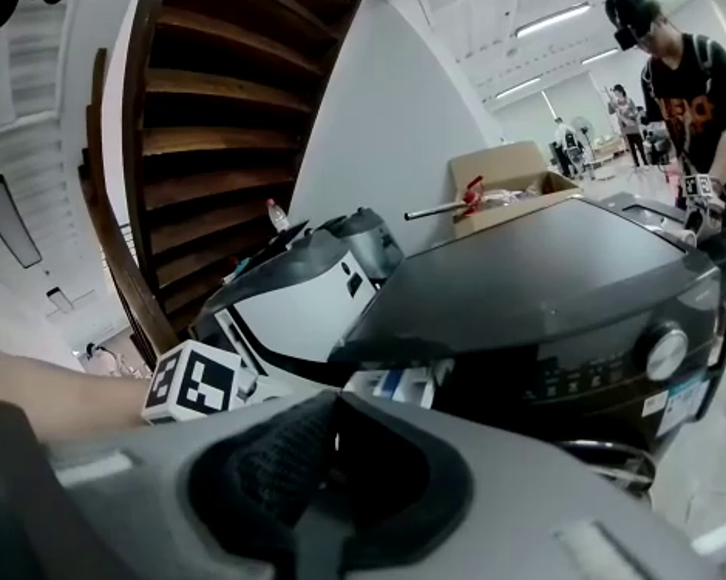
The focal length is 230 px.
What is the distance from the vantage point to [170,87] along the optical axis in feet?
1.898

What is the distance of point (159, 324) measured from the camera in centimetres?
117.5

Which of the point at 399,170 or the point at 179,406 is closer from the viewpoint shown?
the point at 179,406

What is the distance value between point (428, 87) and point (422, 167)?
554 mm

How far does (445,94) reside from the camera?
121.6cm

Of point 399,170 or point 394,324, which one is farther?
point 399,170

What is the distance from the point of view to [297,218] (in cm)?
202.3

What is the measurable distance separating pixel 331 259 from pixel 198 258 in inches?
50.99

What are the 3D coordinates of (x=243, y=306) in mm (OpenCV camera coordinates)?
(-365, 53, 656)

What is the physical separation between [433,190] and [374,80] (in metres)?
0.885

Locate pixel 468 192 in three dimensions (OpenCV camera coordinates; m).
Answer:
(0.492, -0.440, 0.979)

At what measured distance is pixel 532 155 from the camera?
3.782 feet

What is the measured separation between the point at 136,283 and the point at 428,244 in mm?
2095

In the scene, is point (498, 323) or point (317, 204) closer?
point (498, 323)

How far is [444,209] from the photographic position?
3.333 ft

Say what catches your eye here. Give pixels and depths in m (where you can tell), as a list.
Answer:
- drawer (397, 384): 0.360 m
- washing machine (567, 284)

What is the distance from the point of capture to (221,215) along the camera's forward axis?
1421 millimetres

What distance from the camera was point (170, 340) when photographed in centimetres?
121.4
